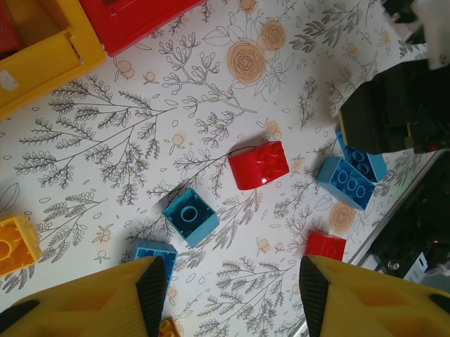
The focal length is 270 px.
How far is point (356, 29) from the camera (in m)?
0.305
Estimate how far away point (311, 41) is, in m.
0.281
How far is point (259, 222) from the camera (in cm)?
27.0
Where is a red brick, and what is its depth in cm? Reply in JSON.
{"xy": [259, 165], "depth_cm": 24.3}
